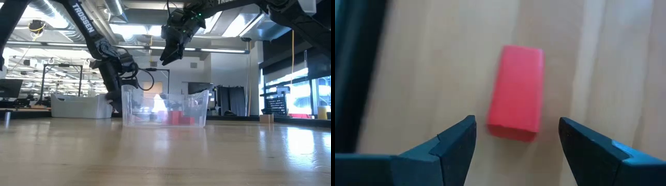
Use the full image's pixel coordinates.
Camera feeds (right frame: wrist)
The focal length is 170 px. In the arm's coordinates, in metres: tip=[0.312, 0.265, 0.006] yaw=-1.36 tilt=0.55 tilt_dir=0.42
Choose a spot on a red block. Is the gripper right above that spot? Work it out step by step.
Red block: pixel (517, 93)
Where the gripper would land: (517, 123)
Offset right in the picture ≈ 0.000 m
Offset up in the picture ≈ 0.018 m
Picture right, in the arm's axes = (cos(yaw), sin(yaw)) = (cos(-1.36), sin(-1.36)) = (0.209, -0.978)
Picture up, in the arm's axes = (-sin(yaw), cos(yaw)) = (0.978, 0.209)
Move = offset right × picture right + offset up × picture up = 0.000 × (0.209, -0.978) + 0.018 × (0.978, 0.209) = (0.018, 0.004) m
New position = tip + move = (0.312, 0.265) + (0.018, 0.004) = (0.330, 0.269) m
Length of the move = √(0.018² + 0.004²) = 0.018 m
Lined up (within 0.02 m)? 0.018 < 0.02, so yes
